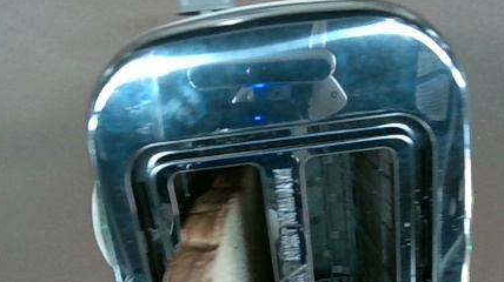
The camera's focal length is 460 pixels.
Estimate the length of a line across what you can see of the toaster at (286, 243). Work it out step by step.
Actual span ≈ 15.3 cm
Edge pixels: (105, 254), (469, 232)
Apparent span = √((469 - 105)² + (254 - 232)²) = 365 px
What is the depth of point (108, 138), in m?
0.172
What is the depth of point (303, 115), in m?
0.167
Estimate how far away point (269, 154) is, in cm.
17.4
